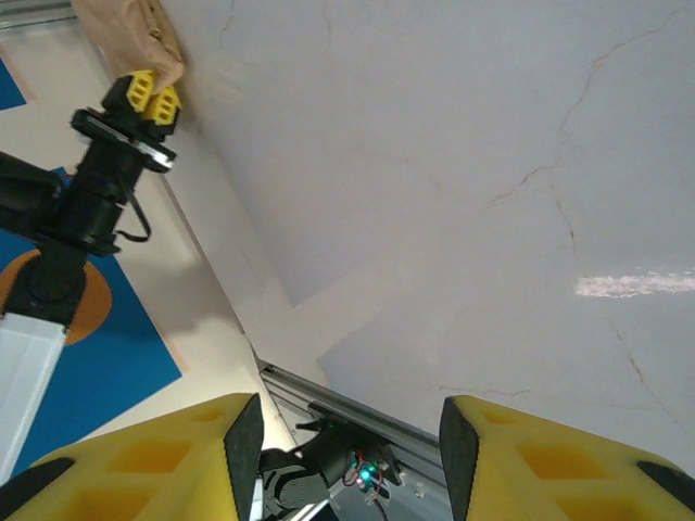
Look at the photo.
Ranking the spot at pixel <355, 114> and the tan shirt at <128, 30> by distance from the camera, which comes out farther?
the tan shirt at <128, 30>
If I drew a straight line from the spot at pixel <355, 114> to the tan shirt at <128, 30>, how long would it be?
around 30.6 centimeters
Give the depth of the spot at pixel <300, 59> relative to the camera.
around 30.0 centimeters
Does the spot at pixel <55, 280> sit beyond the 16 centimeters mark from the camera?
yes
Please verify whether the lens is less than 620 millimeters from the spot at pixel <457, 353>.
yes
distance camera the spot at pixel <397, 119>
around 25.4 centimeters
